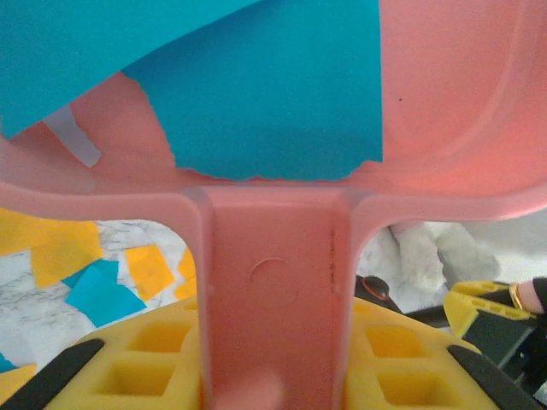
1. Taking depth into account, what's the distance between the spot at (546, 125) and the spot at (73, 89)?
A: 15 millimeters
B: 109 millimeters
C: 29 millimeters
D: 56 millimeters
B: 109 millimeters
2. Can you tell if the spot at (73, 89) is more than 40 millimeters away from the camera?
A: Yes
B: No
A: Yes
3. Tell me the distance between the camera and the spot at (546, 125).
A: 295 millimeters
B: 33 millimeters
C: 142 millimeters
D: 68 millimeters
D: 68 millimeters
